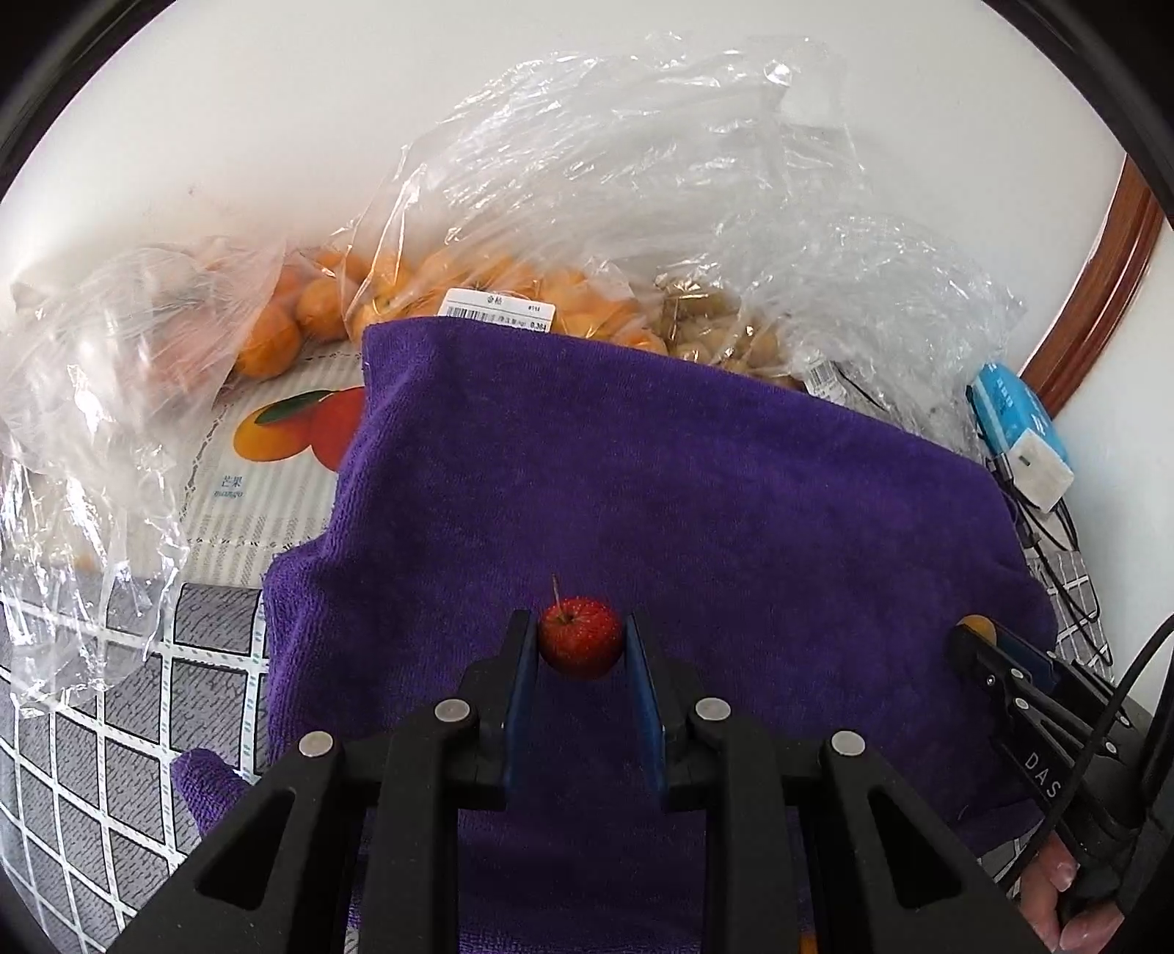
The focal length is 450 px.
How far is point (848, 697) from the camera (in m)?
0.14
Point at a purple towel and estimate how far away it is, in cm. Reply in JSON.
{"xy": [805, 548], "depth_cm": 17.9}
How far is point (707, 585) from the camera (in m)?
0.16
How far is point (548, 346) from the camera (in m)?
0.17
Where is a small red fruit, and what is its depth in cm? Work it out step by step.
Pixel: (580, 634)
Edge pixels: (562, 673), (596, 600)
Apparent size = sqrt((596 - 562)^2 + (673 - 600)^2) = 81 px
Real size: about 2.2 cm
Distance from the camera = focal length * real size / apparent size = 450 * 2.2 / 81 = 12.2 cm
